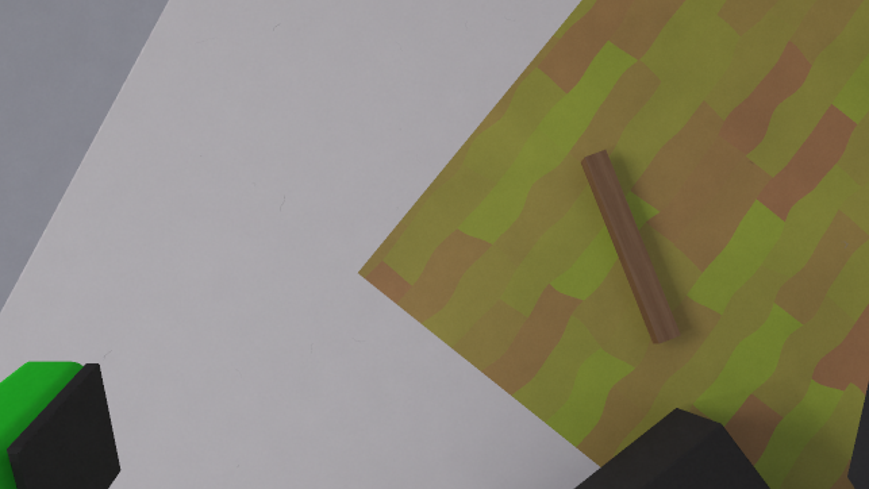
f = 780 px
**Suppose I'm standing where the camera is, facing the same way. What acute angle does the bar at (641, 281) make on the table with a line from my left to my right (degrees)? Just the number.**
70

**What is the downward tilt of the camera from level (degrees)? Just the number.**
84

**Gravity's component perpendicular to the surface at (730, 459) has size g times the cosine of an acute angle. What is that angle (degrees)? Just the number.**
0

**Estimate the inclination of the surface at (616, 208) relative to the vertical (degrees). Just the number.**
90

